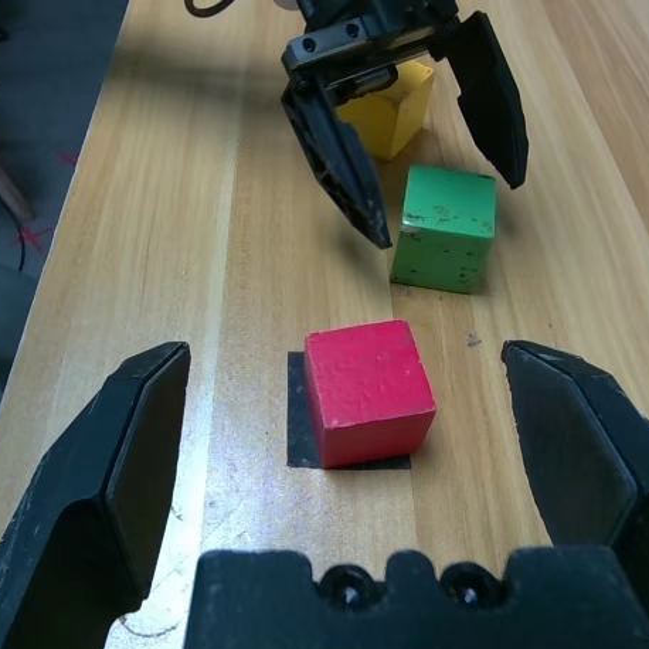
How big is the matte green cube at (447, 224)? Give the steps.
Real size ≈ 5.4 cm
Endpoints: (436, 288), (457, 172)
Size in the image = √((457 - 436)² + (288 - 172)²) = 118 px
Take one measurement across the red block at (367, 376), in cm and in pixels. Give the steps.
Real size ≈ 5.2 cm
Endpoints: (358, 326), (382, 458)
Size in the image = √((382 - 358)² + (458 - 326)²) = 134 px
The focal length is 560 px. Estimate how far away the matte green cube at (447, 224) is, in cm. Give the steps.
Depth = focal length × real size / size in the image = 560 × 5.4 / 118 = 25.6 cm
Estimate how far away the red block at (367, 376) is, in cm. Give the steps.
Depth = focal length × real size / size in the image = 560 × 5.2 / 134 = 21.7 cm
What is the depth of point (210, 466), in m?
0.223
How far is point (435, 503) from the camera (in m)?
0.212
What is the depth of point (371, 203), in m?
0.234
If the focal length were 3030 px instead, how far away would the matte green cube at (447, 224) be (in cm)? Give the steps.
Depth = focal length × real size / size in the image = 3030 × 5.4 / 118 = 138.7 cm
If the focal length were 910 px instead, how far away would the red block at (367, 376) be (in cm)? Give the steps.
Depth = focal length × real size / size in the image = 910 × 5.2 / 134 = 35.3 cm
